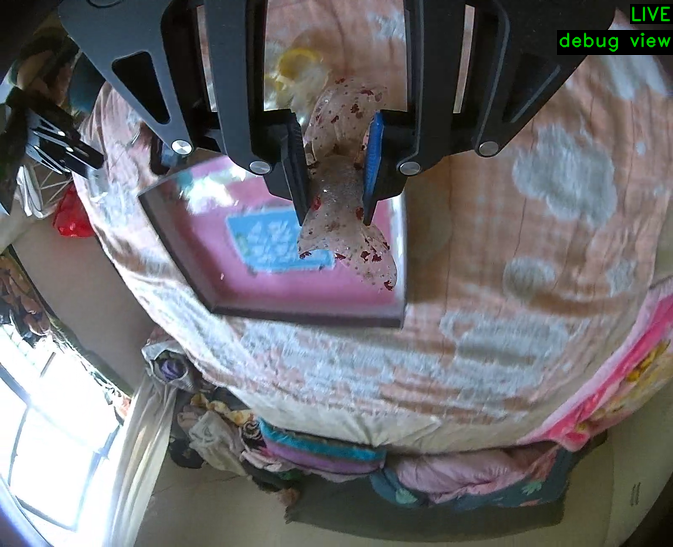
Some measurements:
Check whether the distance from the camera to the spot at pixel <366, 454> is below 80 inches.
yes
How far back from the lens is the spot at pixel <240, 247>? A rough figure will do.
approximately 12 inches
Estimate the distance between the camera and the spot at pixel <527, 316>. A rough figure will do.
approximately 11 inches
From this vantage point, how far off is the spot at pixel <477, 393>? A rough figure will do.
approximately 17 inches
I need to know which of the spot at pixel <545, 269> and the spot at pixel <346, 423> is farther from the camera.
the spot at pixel <346, 423>
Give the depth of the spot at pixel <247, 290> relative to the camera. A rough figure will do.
approximately 15 inches
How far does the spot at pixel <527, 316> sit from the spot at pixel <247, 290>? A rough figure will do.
approximately 16 inches
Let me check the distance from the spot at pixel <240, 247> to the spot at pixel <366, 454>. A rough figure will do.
approximately 40 inches
